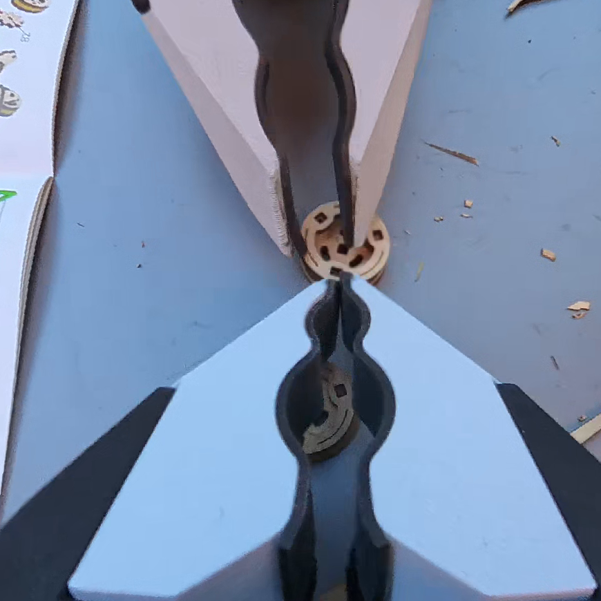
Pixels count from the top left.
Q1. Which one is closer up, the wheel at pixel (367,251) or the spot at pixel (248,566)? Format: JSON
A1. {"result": "spot at pixel (248,566)"}

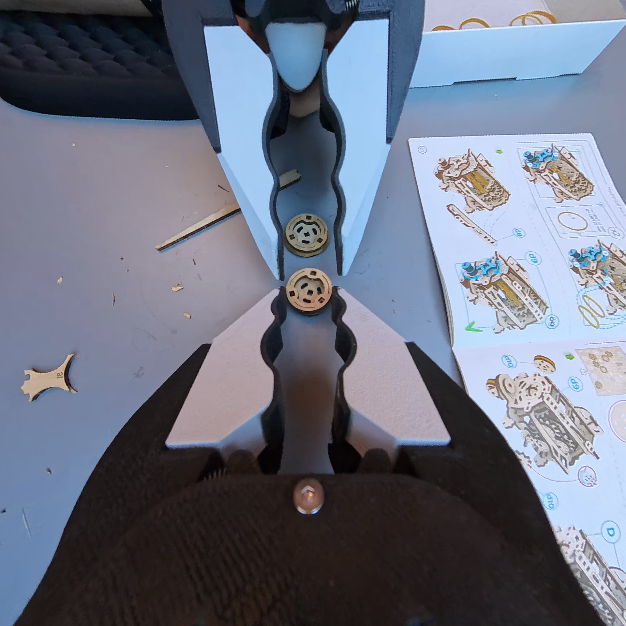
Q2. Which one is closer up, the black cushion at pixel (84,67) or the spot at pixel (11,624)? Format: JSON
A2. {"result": "spot at pixel (11,624)"}

